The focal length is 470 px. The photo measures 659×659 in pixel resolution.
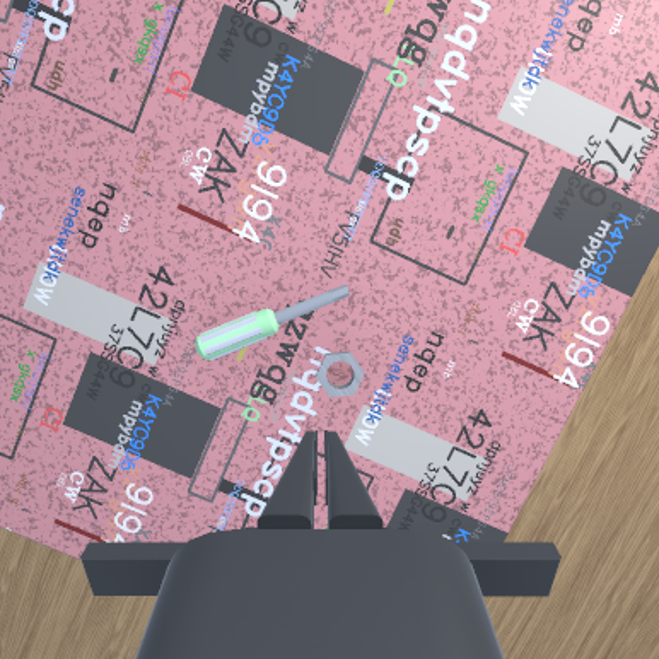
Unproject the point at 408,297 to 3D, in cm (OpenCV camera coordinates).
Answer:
(4.8, -1.8, 29.3)

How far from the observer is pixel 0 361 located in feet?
0.95

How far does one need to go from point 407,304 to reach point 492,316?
5.3 centimetres

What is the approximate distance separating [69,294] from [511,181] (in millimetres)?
276

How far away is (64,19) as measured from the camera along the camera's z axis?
28.6 centimetres

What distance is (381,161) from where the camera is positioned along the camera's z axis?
0.29 m

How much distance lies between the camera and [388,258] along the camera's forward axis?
292 millimetres

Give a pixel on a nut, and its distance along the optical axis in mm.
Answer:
(347,386), 281 mm

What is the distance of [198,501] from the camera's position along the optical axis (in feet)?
0.96

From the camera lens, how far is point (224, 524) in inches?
11.59

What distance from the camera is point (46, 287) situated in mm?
289

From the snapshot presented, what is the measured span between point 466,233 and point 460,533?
0.19m

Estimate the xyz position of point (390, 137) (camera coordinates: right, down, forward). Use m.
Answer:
(0.035, -0.111, 0.290)

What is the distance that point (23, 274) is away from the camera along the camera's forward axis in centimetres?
28.9

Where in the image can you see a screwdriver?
[258,325]
